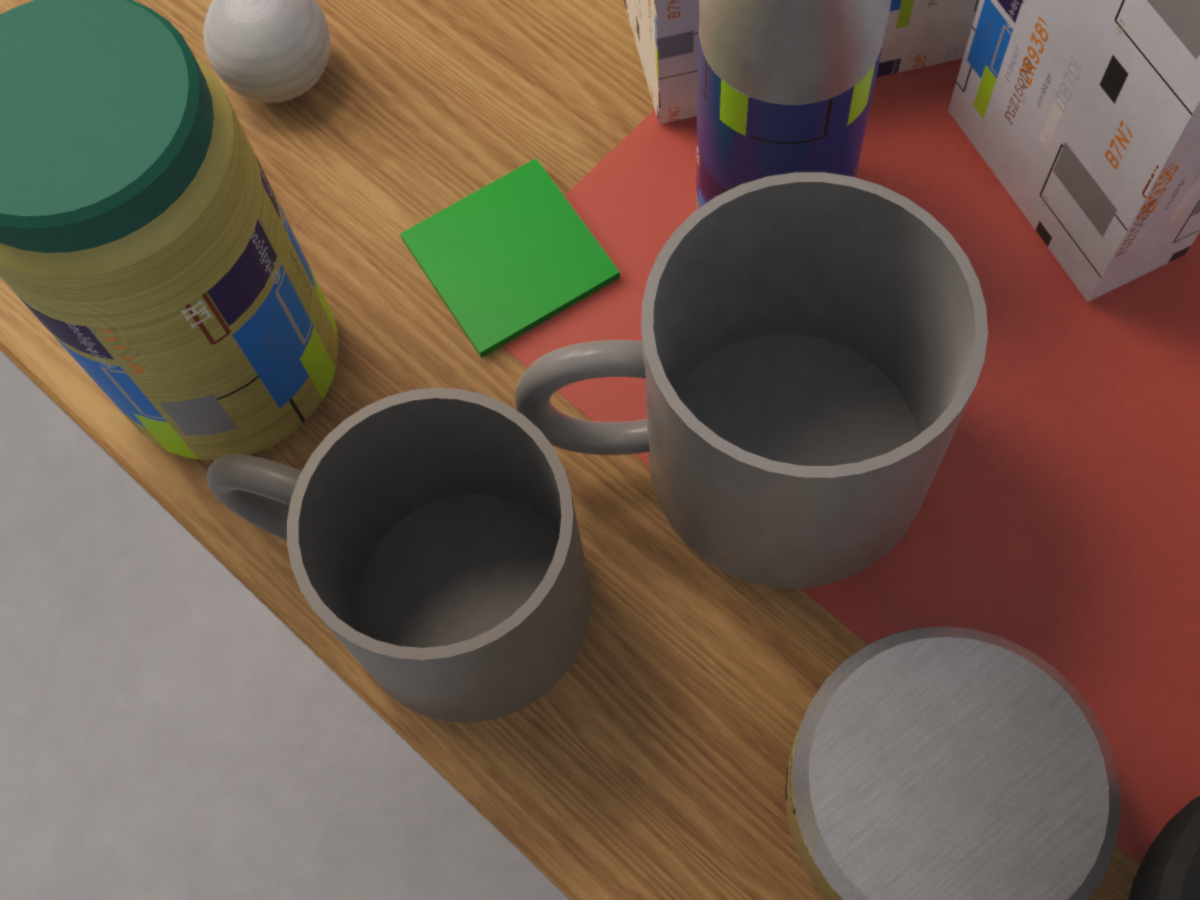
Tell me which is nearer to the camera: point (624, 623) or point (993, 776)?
point (993, 776)

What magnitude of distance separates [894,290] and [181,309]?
0.644ft

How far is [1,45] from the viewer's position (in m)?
0.340

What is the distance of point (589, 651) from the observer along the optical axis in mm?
421

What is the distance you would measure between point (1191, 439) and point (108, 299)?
0.319 m

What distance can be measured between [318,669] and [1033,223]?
0.866 meters

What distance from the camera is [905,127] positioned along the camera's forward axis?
1.591ft

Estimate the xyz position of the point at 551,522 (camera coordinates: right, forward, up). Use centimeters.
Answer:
(-1.5, 42.8, -2.2)

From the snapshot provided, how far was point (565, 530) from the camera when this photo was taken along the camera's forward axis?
13.98 inches

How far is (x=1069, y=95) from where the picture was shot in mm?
411

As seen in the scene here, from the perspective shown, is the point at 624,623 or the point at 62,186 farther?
the point at 624,623

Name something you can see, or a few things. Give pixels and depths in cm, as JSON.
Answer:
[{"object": "ball", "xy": [267, 46], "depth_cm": 46.8}]

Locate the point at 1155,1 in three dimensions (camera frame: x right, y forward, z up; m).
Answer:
(0.140, 0.355, 0.113)

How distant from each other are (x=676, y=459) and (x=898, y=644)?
0.078 metres

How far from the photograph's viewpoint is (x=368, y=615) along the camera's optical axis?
1.392 ft

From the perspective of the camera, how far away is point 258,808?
1.155 metres

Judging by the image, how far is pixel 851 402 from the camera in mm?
442

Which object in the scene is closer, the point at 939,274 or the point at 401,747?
the point at 939,274
